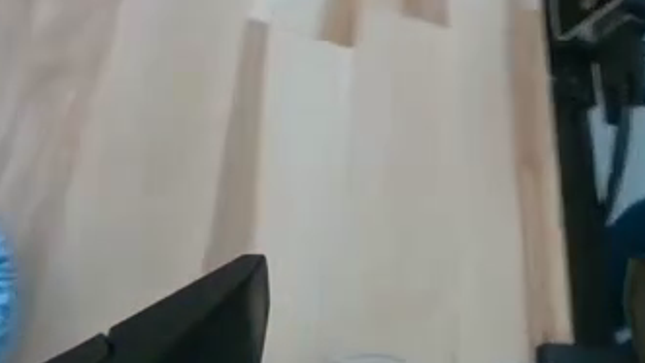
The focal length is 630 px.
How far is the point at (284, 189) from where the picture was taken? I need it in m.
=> ~0.226 m
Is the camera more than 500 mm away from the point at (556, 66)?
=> no
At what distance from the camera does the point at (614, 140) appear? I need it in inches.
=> ~10.7 in
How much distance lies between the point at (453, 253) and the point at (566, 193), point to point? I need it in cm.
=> ~6.9 cm
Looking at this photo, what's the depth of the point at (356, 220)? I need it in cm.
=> ~23.0 cm
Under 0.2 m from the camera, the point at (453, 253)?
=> no
